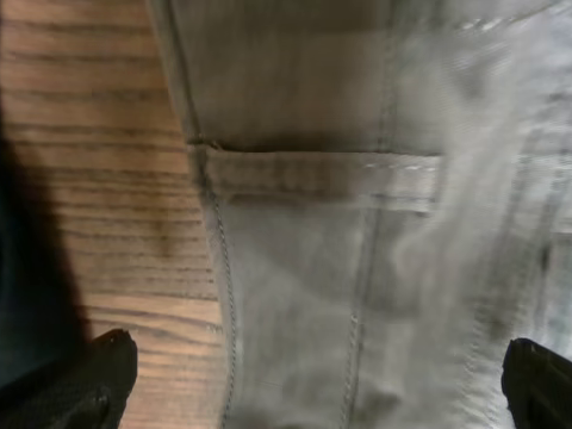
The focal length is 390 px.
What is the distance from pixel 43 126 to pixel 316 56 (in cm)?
7.2

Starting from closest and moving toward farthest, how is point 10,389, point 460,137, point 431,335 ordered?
point 10,389, point 460,137, point 431,335

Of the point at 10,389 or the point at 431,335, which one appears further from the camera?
the point at 431,335

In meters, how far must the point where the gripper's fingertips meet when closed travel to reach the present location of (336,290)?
0.02

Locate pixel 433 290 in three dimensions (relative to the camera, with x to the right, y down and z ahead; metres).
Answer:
(0.043, 0.022, 0.110)

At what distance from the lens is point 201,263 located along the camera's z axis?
11.7cm

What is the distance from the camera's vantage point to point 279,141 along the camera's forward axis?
0.10 meters

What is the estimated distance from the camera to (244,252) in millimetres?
114

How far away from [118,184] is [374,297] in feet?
0.26

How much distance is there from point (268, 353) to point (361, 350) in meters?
0.03

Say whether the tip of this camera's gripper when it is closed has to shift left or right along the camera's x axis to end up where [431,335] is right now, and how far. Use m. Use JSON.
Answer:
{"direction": "right", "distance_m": 0.037}

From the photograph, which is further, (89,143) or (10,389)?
(89,143)

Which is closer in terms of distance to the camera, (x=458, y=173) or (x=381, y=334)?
(x=458, y=173)

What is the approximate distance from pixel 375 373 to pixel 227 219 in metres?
0.07

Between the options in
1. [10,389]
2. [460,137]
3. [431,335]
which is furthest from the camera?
[431,335]

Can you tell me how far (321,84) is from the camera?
0.09 m

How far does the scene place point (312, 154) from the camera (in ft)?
0.33

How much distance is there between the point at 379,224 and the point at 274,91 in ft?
0.14

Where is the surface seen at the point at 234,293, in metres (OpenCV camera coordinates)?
(-0.015, 0.024, 0.120)

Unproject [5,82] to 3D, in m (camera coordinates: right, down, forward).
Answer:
(-0.068, -0.032, 0.100)

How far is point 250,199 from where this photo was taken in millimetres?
106

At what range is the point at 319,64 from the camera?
91mm

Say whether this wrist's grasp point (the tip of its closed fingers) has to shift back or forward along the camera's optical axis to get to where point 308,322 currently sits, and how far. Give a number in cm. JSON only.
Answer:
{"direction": "forward", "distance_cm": 2.6}

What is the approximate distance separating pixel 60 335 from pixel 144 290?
0.096 feet

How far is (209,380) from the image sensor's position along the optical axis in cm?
13.6

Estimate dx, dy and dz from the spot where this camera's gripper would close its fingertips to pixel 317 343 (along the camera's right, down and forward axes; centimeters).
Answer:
(0.2, 0.7, 2.8)

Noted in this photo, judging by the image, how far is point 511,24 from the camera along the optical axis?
0.08 meters
